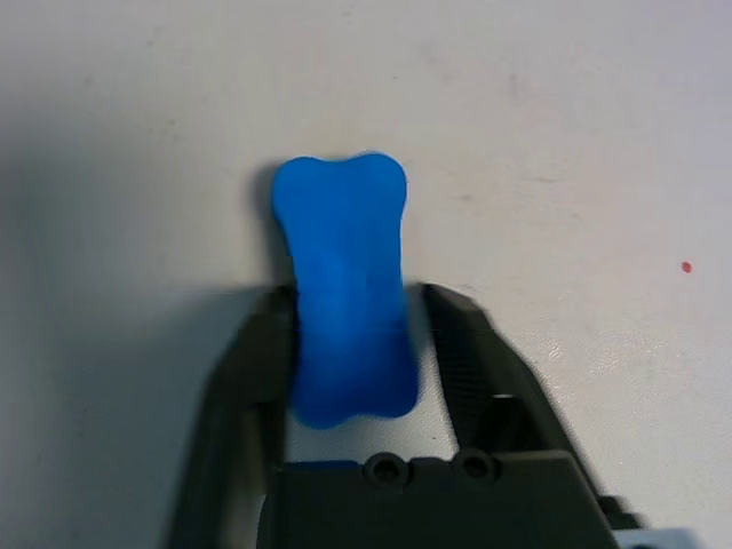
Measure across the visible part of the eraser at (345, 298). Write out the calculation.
Real span: about 7.3 cm
Endpoints: (337, 160), (352, 416)
Span in pixels = sqrt((352 - 337)^2 + (416 - 160)^2) = 256 px
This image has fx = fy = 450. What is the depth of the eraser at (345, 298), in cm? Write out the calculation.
Depth = focal length * real span / span in pixels = 450 * 7.3 / 256 = 12.8 cm
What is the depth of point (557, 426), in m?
0.08
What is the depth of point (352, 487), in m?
0.06
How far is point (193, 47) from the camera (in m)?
0.15
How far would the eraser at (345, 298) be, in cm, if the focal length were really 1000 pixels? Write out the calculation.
Depth = focal length * real span / span in pixels = 1000 * 7.3 / 256 = 28.5 cm
